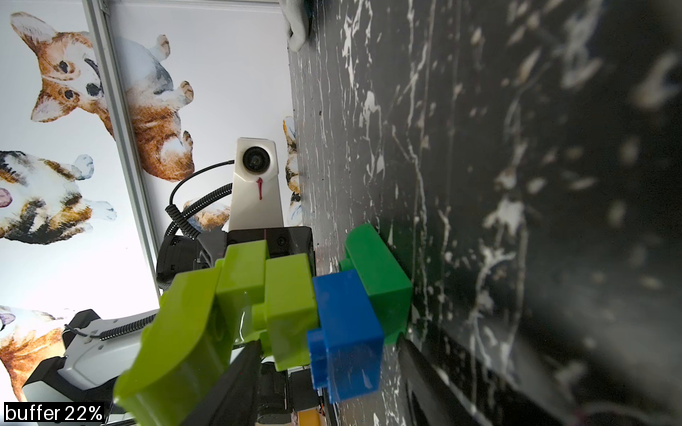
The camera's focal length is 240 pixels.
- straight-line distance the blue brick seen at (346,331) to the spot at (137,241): 78.3 centimetres
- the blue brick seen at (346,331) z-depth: 8.1 centimetres
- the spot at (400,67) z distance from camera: 8.8 centimetres
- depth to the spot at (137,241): 65.2 centimetres
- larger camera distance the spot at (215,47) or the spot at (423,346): The spot at (215,47)
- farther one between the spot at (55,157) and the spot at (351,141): The spot at (55,157)
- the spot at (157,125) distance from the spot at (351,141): 66.4 centimetres
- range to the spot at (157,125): 60.7 centimetres
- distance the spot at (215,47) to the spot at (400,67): 68.5 centimetres
